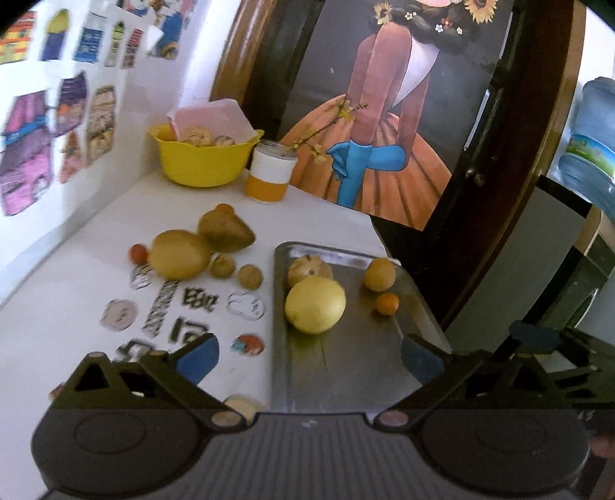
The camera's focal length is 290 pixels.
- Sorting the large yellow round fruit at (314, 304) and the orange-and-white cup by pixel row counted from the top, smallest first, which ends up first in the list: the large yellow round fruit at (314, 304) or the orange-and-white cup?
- The orange-and-white cup.
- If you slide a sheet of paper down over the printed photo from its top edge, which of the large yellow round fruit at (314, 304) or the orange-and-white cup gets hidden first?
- The orange-and-white cup.
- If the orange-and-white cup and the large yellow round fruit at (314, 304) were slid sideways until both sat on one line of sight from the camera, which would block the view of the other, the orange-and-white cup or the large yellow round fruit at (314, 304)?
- The large yellow round fruit.
